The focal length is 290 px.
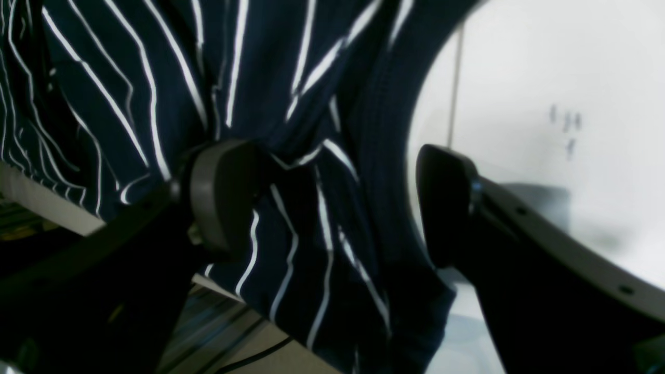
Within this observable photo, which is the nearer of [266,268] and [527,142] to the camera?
[527,142]

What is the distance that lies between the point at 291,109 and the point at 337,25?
0.101ft

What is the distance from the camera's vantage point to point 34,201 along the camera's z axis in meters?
0.325

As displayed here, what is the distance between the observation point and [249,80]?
4.31 inches

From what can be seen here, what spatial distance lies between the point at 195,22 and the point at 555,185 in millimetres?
149

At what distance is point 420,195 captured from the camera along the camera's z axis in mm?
94

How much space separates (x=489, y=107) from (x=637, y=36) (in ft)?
0.127

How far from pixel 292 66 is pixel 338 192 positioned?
4.7cm

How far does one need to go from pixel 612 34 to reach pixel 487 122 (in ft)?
0.124

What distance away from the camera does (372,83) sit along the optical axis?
90 millimetres

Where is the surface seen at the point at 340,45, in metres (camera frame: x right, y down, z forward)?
(0.002, -0.044, 0.089)

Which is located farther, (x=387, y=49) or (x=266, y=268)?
(x=266, y=268)

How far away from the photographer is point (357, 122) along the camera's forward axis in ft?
0.314

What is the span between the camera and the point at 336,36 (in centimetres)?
8.9

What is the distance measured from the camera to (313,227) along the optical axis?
0.114 metres

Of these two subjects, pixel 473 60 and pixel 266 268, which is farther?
pixel 266 268

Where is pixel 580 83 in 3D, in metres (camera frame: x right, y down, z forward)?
(0.073, -0.031, 0.083)

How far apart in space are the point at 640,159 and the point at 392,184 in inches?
2.80

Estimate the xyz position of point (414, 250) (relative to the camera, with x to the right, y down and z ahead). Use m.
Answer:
(0.029, 0.022, 0.100)

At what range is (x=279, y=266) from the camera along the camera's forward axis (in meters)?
0.128

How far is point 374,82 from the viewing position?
9.0 centimetres
